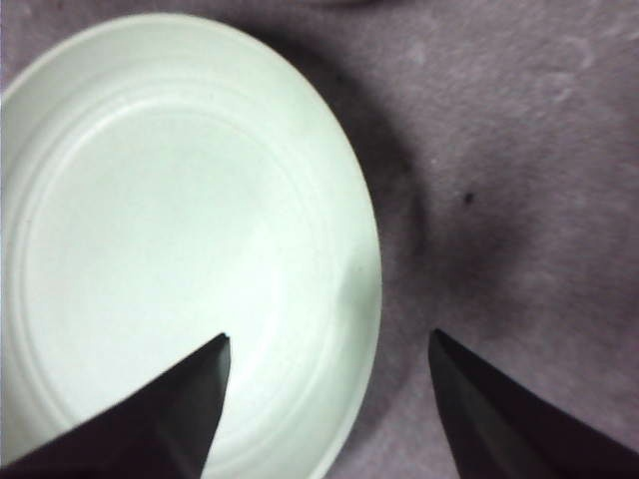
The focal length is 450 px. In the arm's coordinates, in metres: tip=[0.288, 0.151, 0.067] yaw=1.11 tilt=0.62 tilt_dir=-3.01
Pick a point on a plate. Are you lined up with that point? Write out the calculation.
Plate: at (191, 230)
Where the gripper would land if lowered vertically: (356, 339)
Gap right in the image ~ -0.074 m
Gap up in the image ~ 0.040 m
Image right, in the arm's axes = (cos(yaw), sin(yaw)) = (cos(1.11), sin(1.11)) = (0.445, 0.896)
Image up, in the arm's axes = (-sin(yaw), cos(yaw)) = (-0.896, 0.445)
Move = gap right * image right + gap up * image up = -0.074 * (0.445, 0.896) + 0.040 * (-0.896, 0.445) = (-0.069, -0.049) m
Goal = tip + move = (0.288, 0.151) + (-0.069, -0.049) = (0.219, 0.102) m
Distance to move = sqrt((-0.069)**2 + (-0.049)**2) = 0.085 m
Lined up (within 0.02 m)? 0.085 >= 0.02, so no
